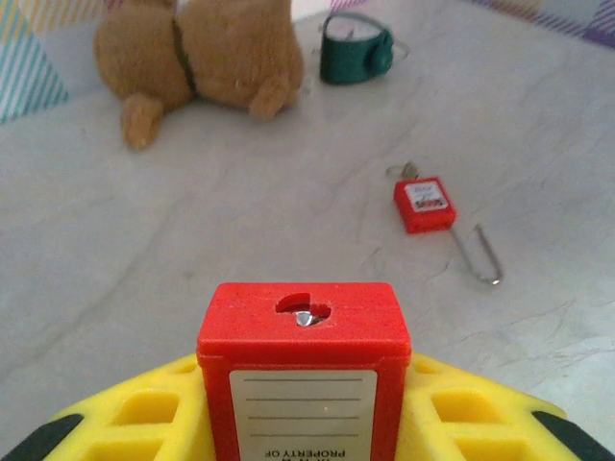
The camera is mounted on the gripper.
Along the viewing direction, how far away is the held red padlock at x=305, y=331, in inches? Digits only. 2.6
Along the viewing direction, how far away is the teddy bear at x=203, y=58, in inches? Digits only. 15.4
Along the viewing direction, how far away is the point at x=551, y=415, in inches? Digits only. 2.5
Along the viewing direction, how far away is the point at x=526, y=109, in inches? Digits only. 16.6
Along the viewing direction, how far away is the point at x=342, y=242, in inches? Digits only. 12.3
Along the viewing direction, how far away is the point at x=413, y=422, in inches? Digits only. 2.5
